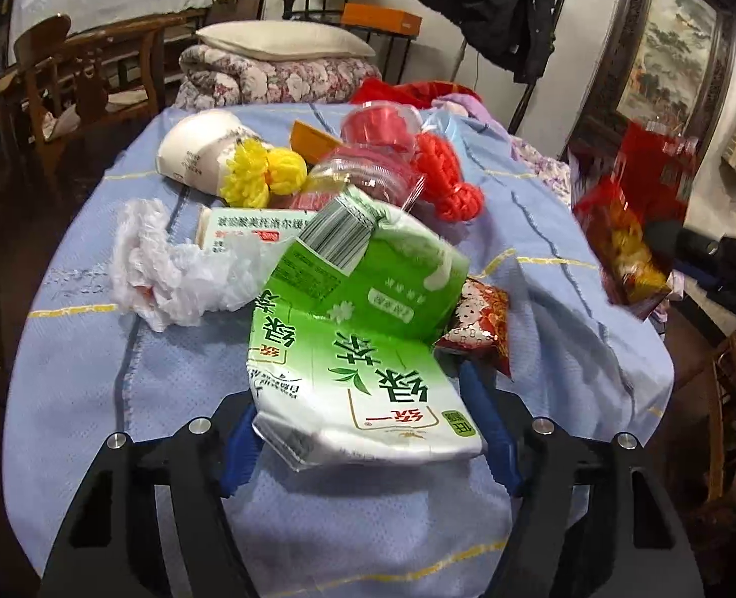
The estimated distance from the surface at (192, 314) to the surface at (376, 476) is 10.3 centimetres.
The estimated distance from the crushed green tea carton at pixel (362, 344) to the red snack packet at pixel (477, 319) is 5.9 centimetres.
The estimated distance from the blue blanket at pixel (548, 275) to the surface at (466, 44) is 144.9 centimetres.
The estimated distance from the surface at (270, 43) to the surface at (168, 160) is 87.6 centimetres.
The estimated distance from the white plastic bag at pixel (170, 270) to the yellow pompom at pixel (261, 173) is 8.8 centimetres.
